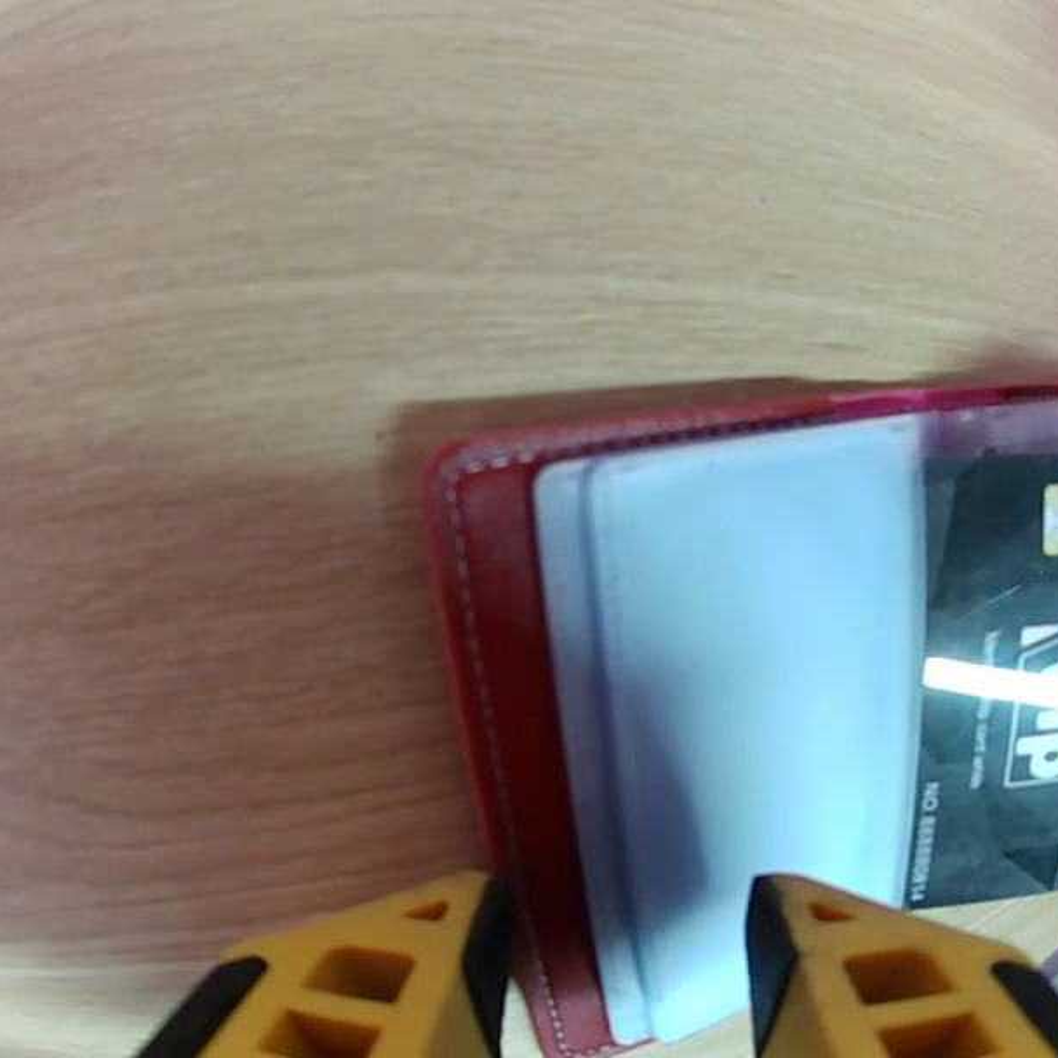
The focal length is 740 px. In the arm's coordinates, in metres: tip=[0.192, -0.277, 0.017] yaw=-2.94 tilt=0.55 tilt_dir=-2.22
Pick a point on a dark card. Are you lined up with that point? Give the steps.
Dark card: pixel (1046, 696)
Going straight down, the gripper lands at: (626, 897)
Gap right in the picture ≈ 0.072 m
Gap up in the picture ≈ 0.021 m
Picture right, in the arm's axes = (cos(yaw), sin(yaw)) = (cos(-2.94), sin(-2.94)) = (-0.980, -0.200)
Picture up, in the arm's axes = (-sin(yaw), cos(yaw)) = (0.200, -0.980)
Move = gap right × picture right + gap up × picture up = 0.072 × (-0.980, -0.200) + 0.021 × (0.200, -0.980) = (-0.066, -0.035) m
New position = tip + move = (0.192, -0.277) + (-0.066, -0.035) = (0.126, -0.312) m
Distance to move = √((-0.066)² + (-0.035)²) = 0.075 m
Lined up (within 0.02 m)? 0.075 ≥ 0.02, so no
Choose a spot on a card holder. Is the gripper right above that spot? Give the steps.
Card holder: pixel (486, 696)
Going straight down, the gripper lands at: (626, 897)
Gap right in the picture ≈ -0.017 m
Gap up in the picture ≈ 0.032 m
Picture right, in the arm's axes = (cos(yaw), sin(yaw)) = (cos(-2.94), sin(-2.94)) = (-0.980, -0.200)
Picture up, in the arm's axes = (-sin(yaw), cos(yaw)) = (0.200, -0.980)
Move = gap right × picture right + gap up × picture up = -0.017 × (-0.980, -0.200) + 0.032 × (0.200, -0.980) = (0.023, -0.028) m
New position = tip + move = (0.192, -0.277) + (0.023, -0.028) = (0.215, -0.305) m
Distance to move = √(0.023² + (-0.028)²) = 0.036 m
Lined up (within 0.02 m)? 0.036 ≥ 0.02, so no
